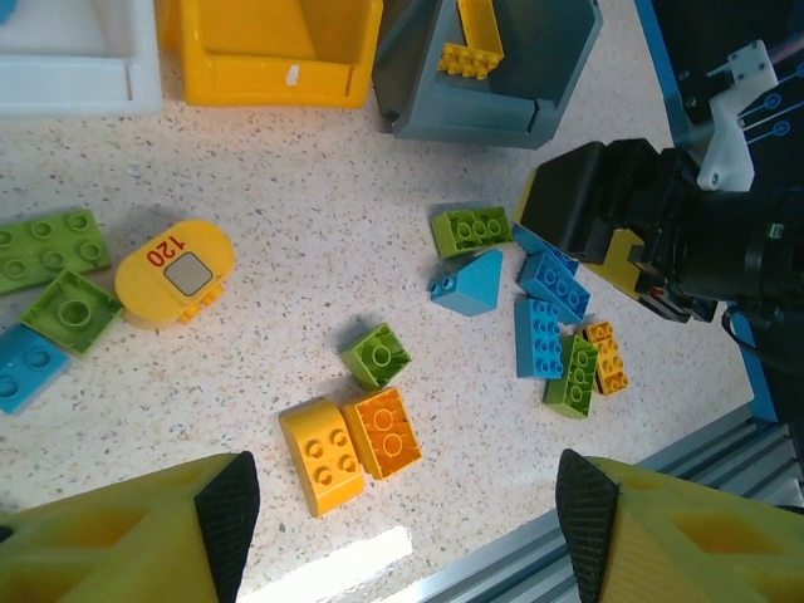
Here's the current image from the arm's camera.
**Question:** If a card slides sideways across the lens and the blue brick at pixel (467, 292) is still visible after the green brick at pixel (40, 248) is hidden, which side did the card come from, left or right?
**Answer:** left

**Question:** If a laser pointer held at the blue brick at pixel (467, 292) put its dot on the green brick at pixel (40, 248), in which direction across the image was it shining, right or left?
**Answer:** left

